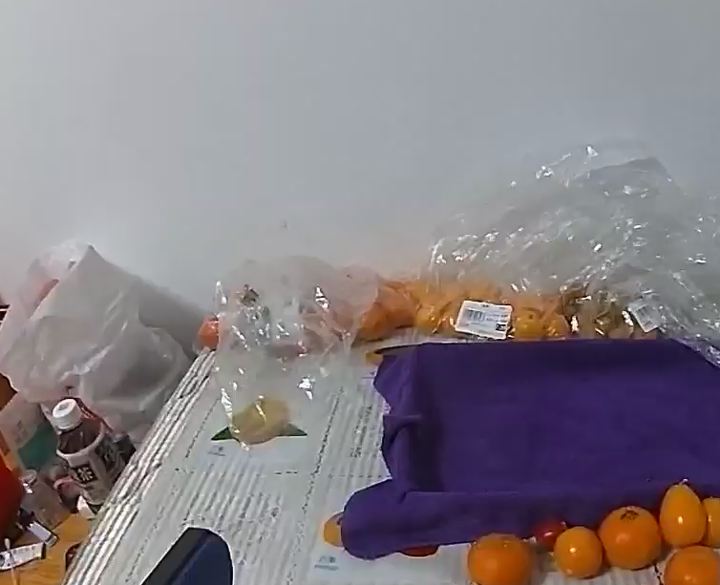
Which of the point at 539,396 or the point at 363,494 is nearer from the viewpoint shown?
the point at 363,494

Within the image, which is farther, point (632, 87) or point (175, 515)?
point (632, 87)

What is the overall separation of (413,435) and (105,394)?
0.427 meters

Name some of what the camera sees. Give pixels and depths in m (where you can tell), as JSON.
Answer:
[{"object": "purple towel-lined tray", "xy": [583, 421], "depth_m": 0.466}, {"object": "clear plastic bag", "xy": [611, 238]}]

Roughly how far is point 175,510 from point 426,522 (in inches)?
8.17

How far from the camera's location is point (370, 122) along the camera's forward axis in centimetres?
65.6

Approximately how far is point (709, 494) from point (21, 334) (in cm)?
68.5

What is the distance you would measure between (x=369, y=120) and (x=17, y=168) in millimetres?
526

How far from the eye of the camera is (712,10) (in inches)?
20.52

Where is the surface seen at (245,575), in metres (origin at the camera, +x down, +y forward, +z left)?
(0.189, 0.366, 0.086)

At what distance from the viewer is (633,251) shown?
0.579 metres

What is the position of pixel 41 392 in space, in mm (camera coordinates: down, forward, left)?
(110, 658, 409)

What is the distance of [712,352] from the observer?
48.2cm

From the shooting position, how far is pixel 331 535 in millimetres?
389

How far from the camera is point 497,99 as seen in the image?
0.620 metres

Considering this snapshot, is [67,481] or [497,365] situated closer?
[497,365]

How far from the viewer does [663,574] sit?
1.021ft

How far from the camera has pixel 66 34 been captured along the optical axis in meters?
0.653
